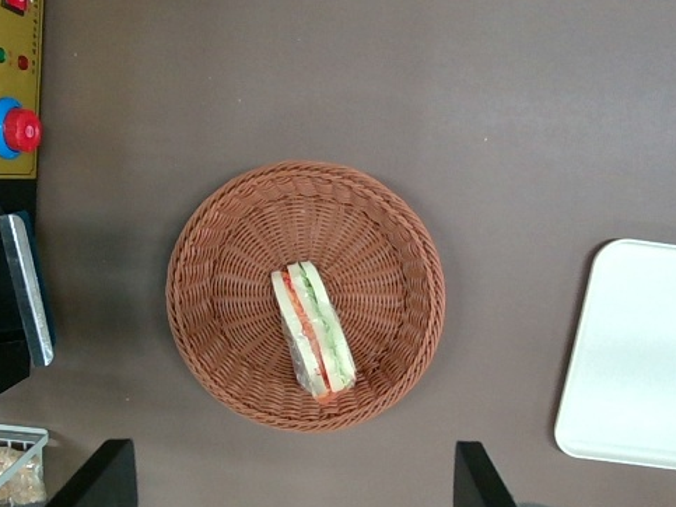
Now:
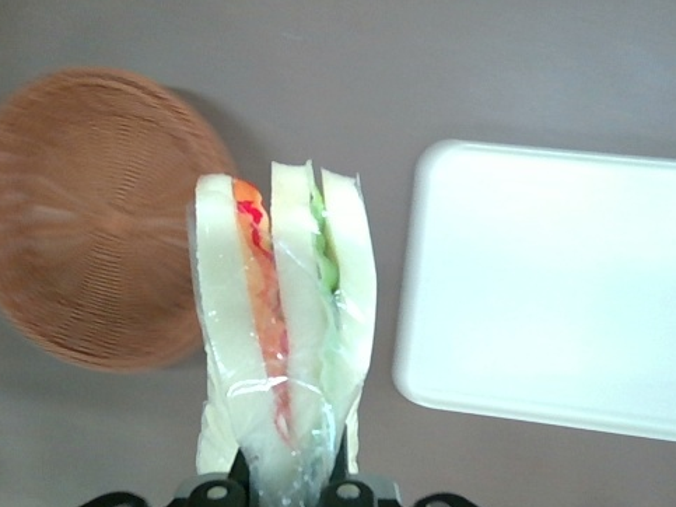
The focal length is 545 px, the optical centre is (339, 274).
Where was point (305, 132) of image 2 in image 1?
[489, 221]
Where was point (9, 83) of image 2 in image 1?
[206, 161]
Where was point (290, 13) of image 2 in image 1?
[486, 118]
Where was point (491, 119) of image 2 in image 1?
[651, 218]
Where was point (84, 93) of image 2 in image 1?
[298, 180]
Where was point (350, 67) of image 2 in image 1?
[535, 168]
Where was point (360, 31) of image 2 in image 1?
[547, 138]
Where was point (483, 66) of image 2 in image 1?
[648, 174]
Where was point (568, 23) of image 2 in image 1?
out of view
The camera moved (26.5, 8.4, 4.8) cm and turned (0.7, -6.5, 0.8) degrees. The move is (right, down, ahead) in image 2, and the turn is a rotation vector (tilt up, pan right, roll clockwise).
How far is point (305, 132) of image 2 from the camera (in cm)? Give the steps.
Match in image 1: (489, 221)
Lens distortion: small
With the camera's turn undone = (489, 221) rotated by (-0.7, 6.5, -0.8) degrees = (557, 223)
Parallax in x = 557 − 305 = 252 px
Pixels from centre = 557 − 339 = 218 px
Depth = (focal length × move right − pixels from centre × move ahead) ÷ parallax = (545 × 26.5 − 218 × 4.8) ÷ 252 = (14442.5 − 1046.4) ÷ 252 = 13396.1 ÷ 252 = 53.2 cm
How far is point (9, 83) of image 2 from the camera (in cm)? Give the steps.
Match in image 1: (206, 161)
Lens distortion: small
With the camera's turn undone = (206, 161) rotated by (-0.7, 6.5, -0.8) degrees = (269, 172)
Parallax in x = 269 − 9 = 260 px
Pixels from centre = 269 − 339 = -70 px
Depth = (focal length × move right − pixels from centre × move ahead) ÷ parallax = (545 × 26.5 − (-70) × 4.8) ÷ 260 = (14442.5 − (-336)) ÷ 260 = 14778.5 ÷ 260 = 56.8 cm
